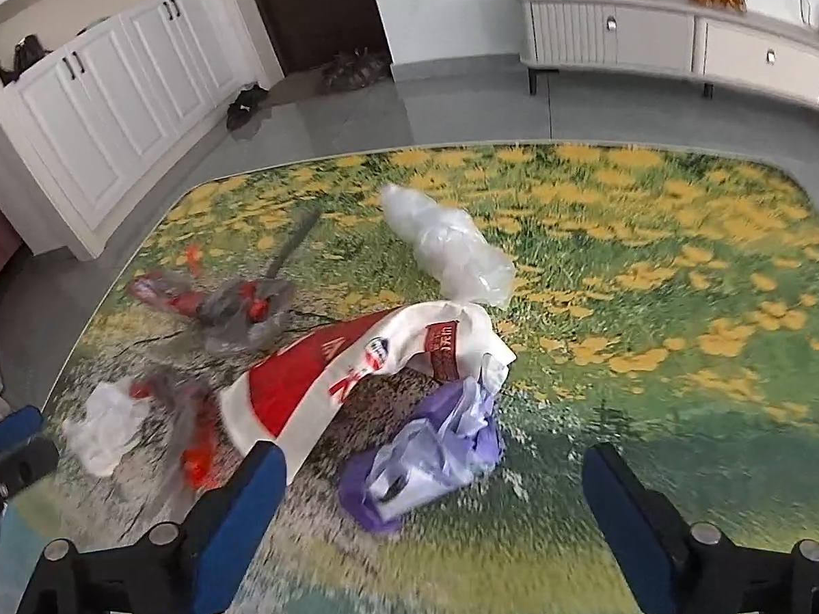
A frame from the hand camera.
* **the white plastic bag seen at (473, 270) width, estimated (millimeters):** 35
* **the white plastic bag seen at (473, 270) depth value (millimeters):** 176
